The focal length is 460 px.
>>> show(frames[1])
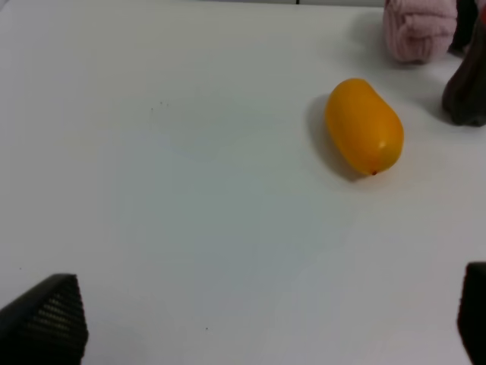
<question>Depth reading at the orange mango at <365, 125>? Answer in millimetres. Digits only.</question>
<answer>436</answer>
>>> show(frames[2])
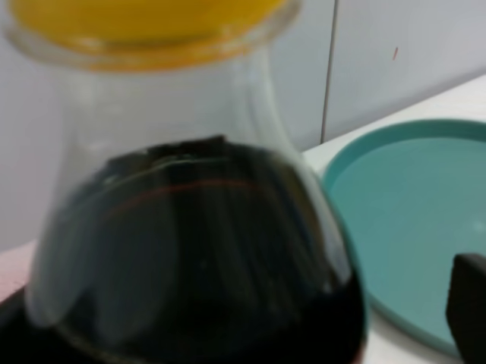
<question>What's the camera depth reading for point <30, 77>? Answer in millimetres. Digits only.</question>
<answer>256</answer>
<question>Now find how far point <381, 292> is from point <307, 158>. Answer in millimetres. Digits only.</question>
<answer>149</answer>
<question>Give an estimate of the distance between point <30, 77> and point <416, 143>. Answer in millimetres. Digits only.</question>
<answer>302</answer>
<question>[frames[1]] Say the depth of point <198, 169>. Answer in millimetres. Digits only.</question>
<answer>467</answer>
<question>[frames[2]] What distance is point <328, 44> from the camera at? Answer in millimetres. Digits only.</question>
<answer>371</answer>
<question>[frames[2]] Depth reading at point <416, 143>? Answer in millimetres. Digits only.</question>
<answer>399</answer>
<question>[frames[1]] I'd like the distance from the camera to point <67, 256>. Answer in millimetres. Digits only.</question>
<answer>409</answer>
